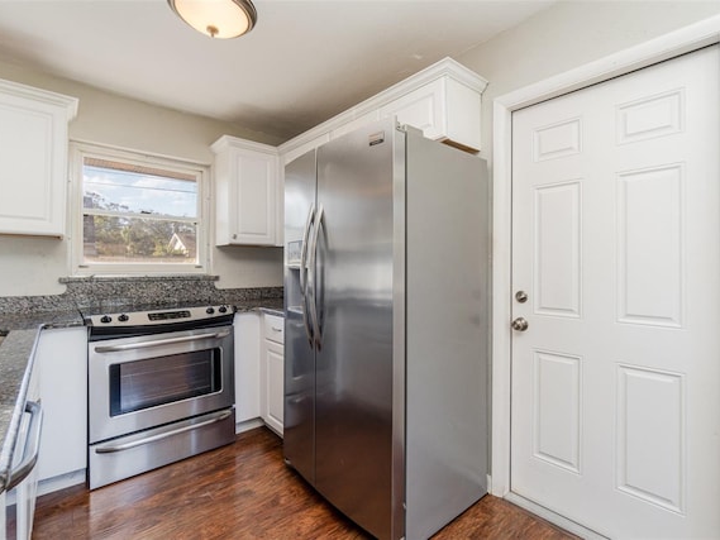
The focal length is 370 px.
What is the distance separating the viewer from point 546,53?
176cm

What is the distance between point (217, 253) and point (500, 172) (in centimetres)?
239

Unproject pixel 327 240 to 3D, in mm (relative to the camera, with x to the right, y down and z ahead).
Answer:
(-157, -143, 1820)

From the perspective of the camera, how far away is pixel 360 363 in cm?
166

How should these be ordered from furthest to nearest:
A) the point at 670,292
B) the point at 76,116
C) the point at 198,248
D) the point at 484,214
the point at 198,248
the point at 76,116
the point at 484,214
the point at 670,292

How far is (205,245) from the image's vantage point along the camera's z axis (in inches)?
127

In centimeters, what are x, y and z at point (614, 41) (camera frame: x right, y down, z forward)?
(109, -98, 153)

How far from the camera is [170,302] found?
9.58ft

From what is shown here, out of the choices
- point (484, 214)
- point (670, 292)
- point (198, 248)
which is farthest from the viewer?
point (198, 248)

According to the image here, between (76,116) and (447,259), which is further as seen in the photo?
(76,116)

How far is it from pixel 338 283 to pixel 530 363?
1.07 meters

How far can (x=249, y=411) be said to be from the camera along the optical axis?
2.72 m

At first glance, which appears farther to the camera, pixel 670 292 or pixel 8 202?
pixel 8 202

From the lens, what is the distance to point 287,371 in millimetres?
2193

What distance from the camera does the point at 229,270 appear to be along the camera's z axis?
3.30m

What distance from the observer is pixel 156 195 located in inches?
120

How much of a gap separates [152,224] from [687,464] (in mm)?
3517

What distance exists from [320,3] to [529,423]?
2337 millimetres

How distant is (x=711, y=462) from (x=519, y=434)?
30.4 inches

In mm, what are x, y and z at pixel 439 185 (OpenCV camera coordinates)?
(368, -389, 1682)

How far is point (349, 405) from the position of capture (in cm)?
172

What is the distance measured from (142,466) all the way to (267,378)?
85 cm

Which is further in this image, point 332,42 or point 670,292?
point 332,42
